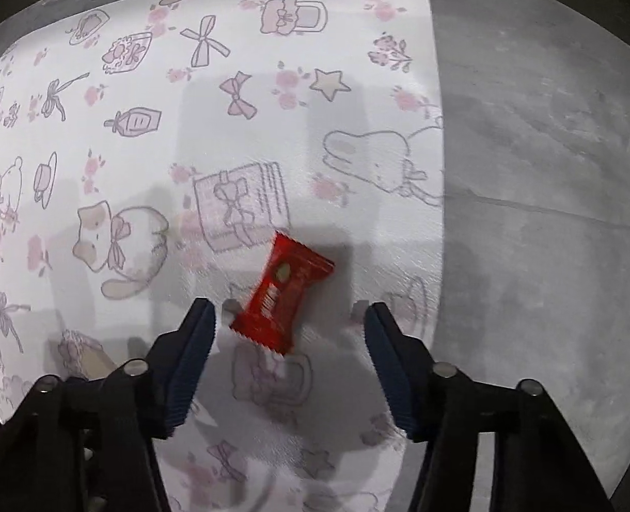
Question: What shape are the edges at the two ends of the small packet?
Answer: Zigzag, or serrated

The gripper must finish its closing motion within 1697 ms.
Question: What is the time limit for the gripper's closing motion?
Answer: 1697 ms

Question: Tell me the distance between the spot at pixel (236, 264) and the spot at pixel (214, 43). Measure in centimetres. No need to be exact. Digits only.
Answer: 11

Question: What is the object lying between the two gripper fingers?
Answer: It is a small red wrapped packet, like a candy or snack.

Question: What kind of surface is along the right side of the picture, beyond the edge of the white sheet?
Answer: It is a plain grey surface with a faint line running across it.

